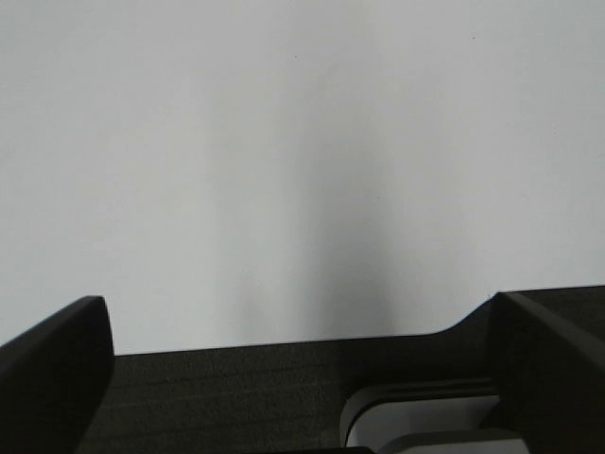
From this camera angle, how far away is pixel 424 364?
1.165 ft

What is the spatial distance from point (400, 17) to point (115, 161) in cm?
23.0

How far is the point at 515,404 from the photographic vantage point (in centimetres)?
10.9

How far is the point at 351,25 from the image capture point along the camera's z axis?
34.4 cm

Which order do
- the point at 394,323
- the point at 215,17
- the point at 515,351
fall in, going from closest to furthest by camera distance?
1. the point at 515,351
2. the point at 394,323
3. the point at 215,17

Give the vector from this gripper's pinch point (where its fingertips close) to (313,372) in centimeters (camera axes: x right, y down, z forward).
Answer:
(1.0, 9.4, 23.5)

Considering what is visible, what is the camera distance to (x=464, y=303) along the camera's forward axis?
12.33 inches

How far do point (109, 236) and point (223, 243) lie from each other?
7.9cm

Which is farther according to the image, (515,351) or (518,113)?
(518,113)

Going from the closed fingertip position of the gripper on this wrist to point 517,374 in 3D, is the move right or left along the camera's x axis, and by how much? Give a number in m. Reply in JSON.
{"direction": "right", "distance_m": 0.050}

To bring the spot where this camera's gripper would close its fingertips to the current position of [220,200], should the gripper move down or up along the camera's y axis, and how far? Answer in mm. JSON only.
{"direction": "up", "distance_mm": 36}

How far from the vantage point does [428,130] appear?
1.089ft

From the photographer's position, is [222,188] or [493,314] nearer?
[493,314]

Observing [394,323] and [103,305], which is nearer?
[103,305]

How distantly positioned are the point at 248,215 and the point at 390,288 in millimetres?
110

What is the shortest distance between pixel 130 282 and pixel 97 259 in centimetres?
2.8

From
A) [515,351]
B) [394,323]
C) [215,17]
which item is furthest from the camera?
[215,17]

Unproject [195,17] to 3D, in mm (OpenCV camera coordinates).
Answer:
(-78, -139, 346)

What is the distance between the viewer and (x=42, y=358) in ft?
0.295

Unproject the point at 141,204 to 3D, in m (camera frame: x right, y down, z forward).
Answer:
(-0.111, -0.001, 0.326)

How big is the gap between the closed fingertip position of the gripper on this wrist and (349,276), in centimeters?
19.9

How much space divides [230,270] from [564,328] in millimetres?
244

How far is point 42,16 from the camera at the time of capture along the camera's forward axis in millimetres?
347

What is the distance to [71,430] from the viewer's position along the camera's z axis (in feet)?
0.331

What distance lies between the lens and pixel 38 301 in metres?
0.318

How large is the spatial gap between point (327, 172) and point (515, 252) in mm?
138

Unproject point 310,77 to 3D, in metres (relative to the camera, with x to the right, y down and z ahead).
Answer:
(0.007, -0.094, 0.339)
